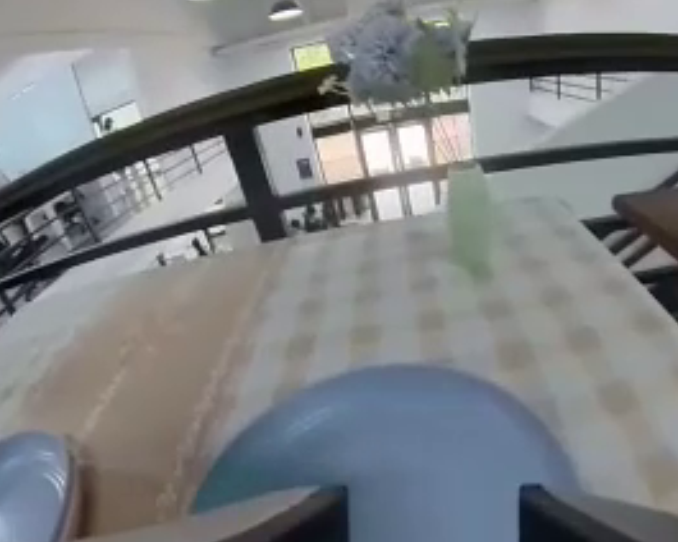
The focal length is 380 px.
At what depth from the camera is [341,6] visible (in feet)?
18.048

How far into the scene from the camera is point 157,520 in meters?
0.265

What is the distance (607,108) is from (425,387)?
2.359 metres

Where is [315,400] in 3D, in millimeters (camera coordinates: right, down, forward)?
(-20, 99, 294)

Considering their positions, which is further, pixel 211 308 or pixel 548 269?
pixel 211 308

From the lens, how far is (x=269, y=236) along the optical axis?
83.1 cm

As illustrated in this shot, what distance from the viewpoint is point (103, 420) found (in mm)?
393

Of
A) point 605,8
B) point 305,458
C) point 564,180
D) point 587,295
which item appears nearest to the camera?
point 305,458

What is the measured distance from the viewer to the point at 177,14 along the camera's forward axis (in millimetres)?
4919

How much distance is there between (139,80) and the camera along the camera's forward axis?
15.840 feet

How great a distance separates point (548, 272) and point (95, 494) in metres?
0.511

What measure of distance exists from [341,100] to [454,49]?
16.10 inches

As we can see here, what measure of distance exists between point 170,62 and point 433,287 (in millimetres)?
6206

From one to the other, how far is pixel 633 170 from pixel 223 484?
259.6 cm

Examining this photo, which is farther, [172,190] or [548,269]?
[172,190]

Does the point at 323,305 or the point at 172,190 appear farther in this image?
the point at 172,190

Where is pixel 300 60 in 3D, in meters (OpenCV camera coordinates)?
(-0.740, -3.517, 6.244)

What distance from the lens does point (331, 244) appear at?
0.624 meters

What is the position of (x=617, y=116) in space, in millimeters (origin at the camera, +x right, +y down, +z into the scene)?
(1562, -949, 1805)

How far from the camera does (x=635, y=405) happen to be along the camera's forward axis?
8.63 inches

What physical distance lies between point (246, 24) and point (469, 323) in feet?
22.838

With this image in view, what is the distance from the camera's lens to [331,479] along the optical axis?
0.253 metres

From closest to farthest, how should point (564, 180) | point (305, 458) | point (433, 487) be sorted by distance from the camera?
point (433, 487), point (305, 458), point (564, 180)
